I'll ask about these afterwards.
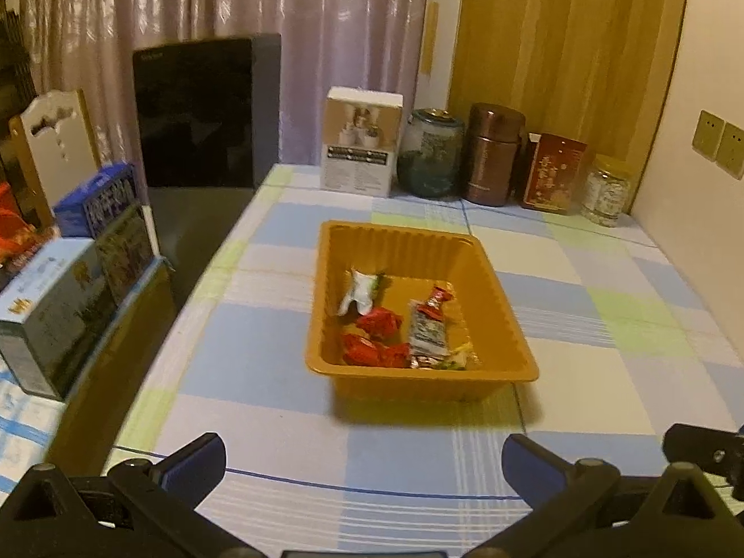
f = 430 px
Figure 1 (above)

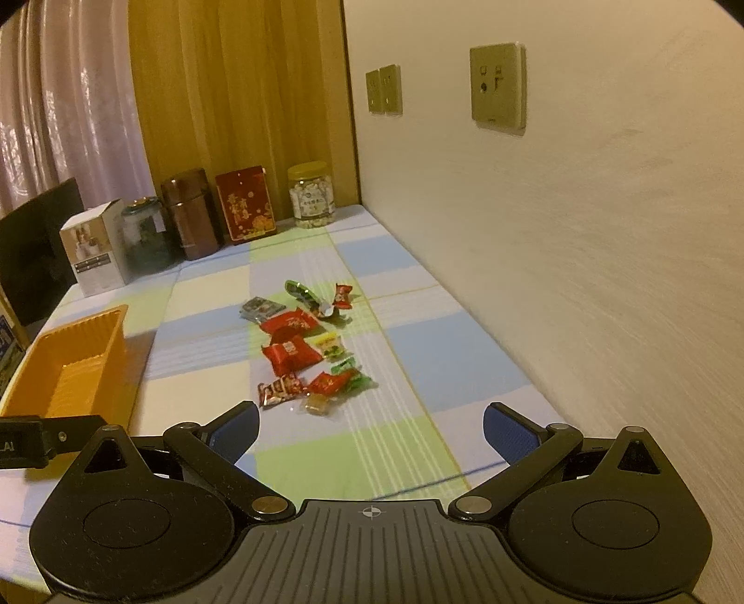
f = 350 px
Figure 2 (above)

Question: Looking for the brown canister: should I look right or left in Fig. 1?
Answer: right

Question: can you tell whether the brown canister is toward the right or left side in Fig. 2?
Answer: left

